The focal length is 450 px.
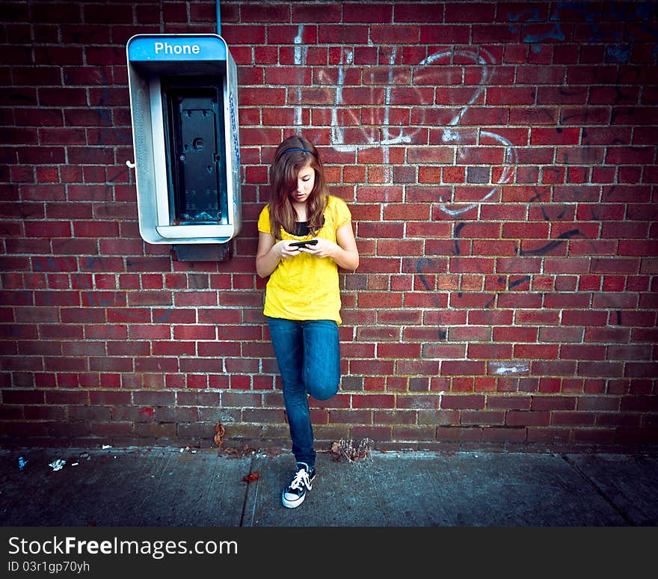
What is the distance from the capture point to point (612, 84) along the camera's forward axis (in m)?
2.53

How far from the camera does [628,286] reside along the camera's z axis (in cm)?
274

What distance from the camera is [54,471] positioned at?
106 inches

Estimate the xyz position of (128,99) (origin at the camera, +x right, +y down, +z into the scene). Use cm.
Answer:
(-115, -110, 257)

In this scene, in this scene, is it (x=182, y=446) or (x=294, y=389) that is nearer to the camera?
(x=294, y=389)

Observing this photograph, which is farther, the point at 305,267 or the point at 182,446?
the point at 182,446

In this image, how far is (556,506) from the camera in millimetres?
2414

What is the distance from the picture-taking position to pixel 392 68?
251 centimetres

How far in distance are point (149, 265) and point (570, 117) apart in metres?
2.63

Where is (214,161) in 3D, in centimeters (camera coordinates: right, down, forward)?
(-65, -73, 254)

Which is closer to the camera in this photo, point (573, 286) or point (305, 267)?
point (305, 267)

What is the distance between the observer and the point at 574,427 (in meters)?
2.90

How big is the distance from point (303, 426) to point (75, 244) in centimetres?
176

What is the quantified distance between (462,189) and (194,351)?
75.8 inches

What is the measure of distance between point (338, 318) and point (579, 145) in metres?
1.72

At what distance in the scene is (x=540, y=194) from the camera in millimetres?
2641

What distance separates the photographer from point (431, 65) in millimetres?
2508

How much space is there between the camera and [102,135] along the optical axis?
2602mm

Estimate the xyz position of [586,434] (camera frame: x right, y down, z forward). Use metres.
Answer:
(1.67, 0.94, 2.90)

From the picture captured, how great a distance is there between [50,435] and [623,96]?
4.08m

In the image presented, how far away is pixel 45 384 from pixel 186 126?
1.89 m
